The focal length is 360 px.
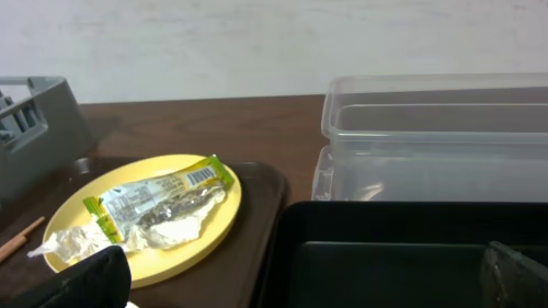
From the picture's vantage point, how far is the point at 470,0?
49.8 centimetres

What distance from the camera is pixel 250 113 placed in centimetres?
57.0

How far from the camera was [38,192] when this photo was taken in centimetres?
43.4

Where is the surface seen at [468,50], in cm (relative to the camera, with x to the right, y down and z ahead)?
(30.6, -16.2, 53.5)

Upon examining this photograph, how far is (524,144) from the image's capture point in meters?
0.29

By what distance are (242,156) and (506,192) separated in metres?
0.30

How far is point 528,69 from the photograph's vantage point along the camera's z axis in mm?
538

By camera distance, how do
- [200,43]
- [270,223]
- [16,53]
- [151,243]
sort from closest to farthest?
[151,243], [270,223], [200,43], [16,53]

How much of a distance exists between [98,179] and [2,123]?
0.395 feet

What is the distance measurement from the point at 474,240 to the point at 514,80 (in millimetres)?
179

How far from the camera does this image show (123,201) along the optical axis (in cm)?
32.4

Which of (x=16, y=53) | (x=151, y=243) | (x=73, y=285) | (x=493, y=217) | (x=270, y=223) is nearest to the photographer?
(x=73, y=285)

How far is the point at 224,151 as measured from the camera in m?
0.48

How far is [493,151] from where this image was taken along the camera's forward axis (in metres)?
0.30

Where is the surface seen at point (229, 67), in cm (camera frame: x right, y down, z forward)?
(-7.4, -14.6, 60.3)

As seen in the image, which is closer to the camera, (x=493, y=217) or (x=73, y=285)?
(x=73, y=285)

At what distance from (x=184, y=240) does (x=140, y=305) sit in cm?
6.1

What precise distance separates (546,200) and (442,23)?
1.026ft

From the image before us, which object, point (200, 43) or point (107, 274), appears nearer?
point (107, 274)

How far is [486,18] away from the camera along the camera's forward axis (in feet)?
1.67

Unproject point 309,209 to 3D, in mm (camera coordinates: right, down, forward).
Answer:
(31, 48, 309)

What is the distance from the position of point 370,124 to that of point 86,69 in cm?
51.5

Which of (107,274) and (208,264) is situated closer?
(107,274)
